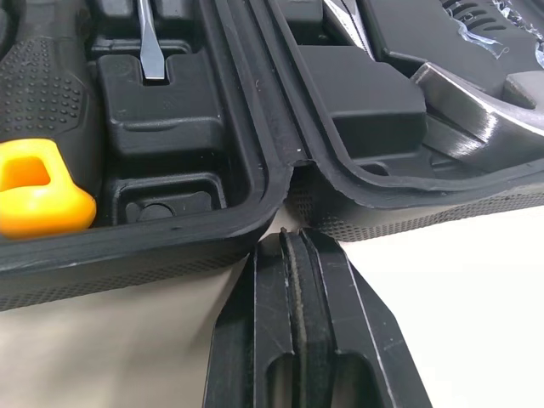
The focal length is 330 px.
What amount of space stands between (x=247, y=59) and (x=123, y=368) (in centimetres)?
9.4

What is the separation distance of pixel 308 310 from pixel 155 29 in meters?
0.109

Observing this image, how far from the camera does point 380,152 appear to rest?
116 millimetres

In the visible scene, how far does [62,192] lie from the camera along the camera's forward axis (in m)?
0.069

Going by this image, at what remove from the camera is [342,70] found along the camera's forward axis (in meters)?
0.115

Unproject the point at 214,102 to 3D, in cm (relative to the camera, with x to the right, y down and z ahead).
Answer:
(-1.8, -3.1, 10.1)

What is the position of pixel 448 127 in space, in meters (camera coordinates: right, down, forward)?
(0.062, -0.027, 0.118)

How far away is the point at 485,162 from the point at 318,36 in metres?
0.079

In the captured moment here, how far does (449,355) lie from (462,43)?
0.400 feet

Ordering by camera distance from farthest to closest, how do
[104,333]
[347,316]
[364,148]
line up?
1. [364,148]
2. [104,333]
3. [347,316]

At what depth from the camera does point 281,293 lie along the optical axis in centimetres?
6.6

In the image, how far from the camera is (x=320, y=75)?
112 mm

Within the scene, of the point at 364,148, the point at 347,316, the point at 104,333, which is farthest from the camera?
the point at 364,148

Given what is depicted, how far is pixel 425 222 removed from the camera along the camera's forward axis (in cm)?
10.9

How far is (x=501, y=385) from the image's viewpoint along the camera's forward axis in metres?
0.090

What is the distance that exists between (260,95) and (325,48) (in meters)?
0.037

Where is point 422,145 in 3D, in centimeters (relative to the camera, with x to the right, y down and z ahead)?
(5.4, -2.1, 12.1)

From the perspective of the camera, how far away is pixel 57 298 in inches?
3.16

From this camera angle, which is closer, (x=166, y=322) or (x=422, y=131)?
(x=166, y=322)

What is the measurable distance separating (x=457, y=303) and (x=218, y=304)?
0.235ft

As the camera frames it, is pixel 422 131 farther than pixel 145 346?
Yes

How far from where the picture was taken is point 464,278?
0.346ft

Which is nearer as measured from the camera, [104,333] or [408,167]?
[104,333]
